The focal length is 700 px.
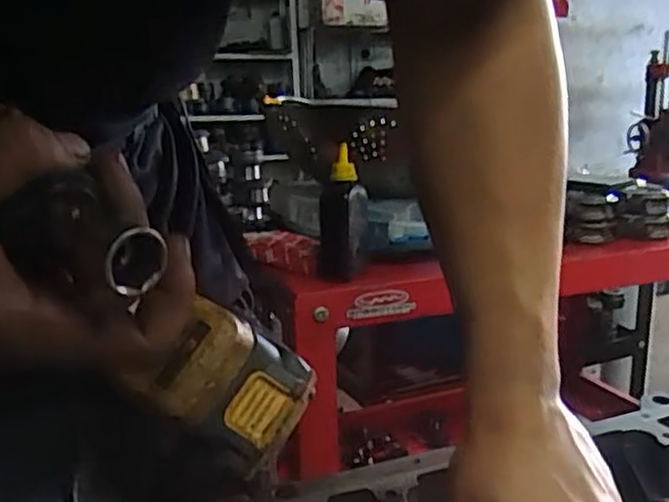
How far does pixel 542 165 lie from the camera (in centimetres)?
36.4

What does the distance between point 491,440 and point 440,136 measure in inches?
6.46

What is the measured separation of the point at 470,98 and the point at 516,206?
2.39 inches

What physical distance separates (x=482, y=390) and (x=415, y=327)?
0.89 meters

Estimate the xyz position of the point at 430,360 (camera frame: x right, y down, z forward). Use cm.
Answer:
(17.1, 19.5, 124.2)

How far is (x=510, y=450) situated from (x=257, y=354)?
150 millimetres

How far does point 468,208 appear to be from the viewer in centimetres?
37.1

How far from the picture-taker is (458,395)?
1085 mm

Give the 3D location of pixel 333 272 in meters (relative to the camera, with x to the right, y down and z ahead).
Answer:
(-0.001, 0.021, 0.691)

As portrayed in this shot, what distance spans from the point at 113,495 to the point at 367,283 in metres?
0.33

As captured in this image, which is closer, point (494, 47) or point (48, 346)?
point (48, 346)

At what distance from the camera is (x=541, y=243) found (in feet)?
1.22

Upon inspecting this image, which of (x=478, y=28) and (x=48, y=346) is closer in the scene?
(x=48, y=346)

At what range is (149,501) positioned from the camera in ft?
1.51

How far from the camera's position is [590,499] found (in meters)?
0.35

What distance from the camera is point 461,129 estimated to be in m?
0.36

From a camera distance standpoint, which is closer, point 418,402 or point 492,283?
point 492,283

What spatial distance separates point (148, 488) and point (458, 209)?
268 millimetres

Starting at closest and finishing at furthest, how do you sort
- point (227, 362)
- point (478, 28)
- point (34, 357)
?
point (34, 357), point (478, 28), point (227, 362)

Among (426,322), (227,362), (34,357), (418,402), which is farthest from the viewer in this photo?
(426,322)

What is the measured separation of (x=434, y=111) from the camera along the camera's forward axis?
0.37 meters

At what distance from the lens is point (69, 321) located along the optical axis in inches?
9.77

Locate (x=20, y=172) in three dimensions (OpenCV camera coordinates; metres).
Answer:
(-0.104, -0.026, 0.234)
